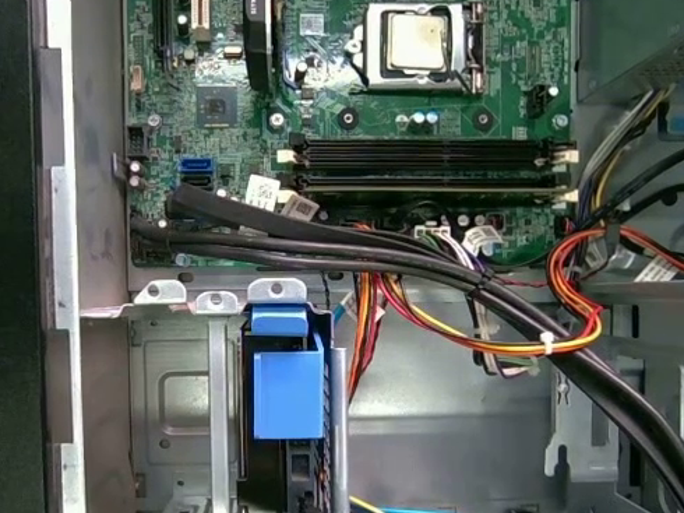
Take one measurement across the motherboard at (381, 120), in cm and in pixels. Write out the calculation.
Actual span ≈ 24.1 cm
Edge pixels: (127, 120), (568, 120)
Span in pixels = 568 - 127 = 441 px
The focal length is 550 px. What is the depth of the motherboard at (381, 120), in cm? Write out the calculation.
Distance from the camera = focal length × actual span / span in pixels = 550 × 24.1 / 441 = 30.1 cm
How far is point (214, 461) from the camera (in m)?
0.169
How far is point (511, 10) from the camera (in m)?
0.300
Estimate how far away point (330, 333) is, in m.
0.176
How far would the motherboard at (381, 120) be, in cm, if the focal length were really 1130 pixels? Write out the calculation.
Distance from the camera = focal length × actual span / span in pixels = 1130 × 24.1 / 441 = 61.8 cm
